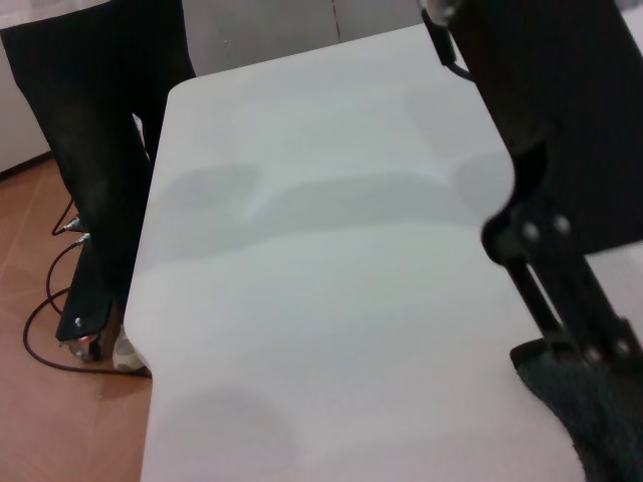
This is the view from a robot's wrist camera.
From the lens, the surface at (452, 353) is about 12.4 in away.
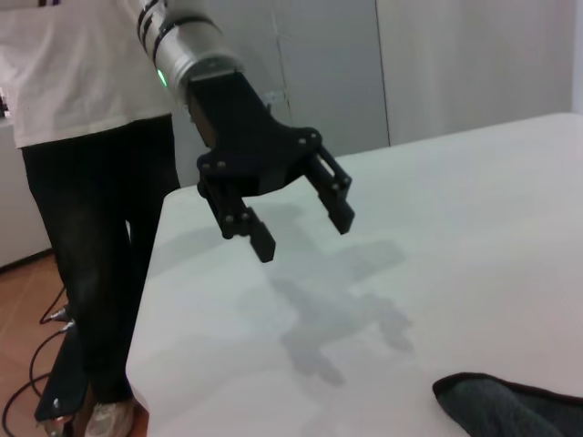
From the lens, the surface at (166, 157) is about 56.5 in away.
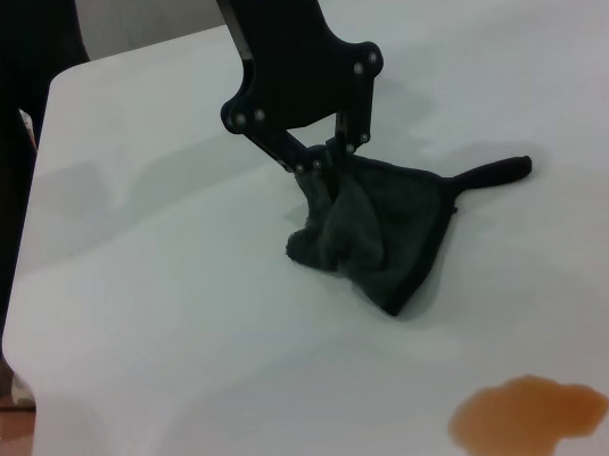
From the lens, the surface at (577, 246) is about 13.5 in away.
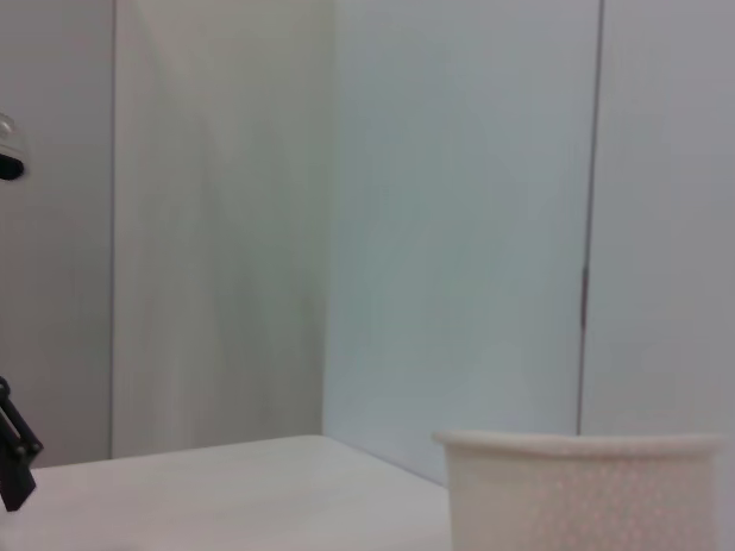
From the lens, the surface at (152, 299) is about 60.6 in away.
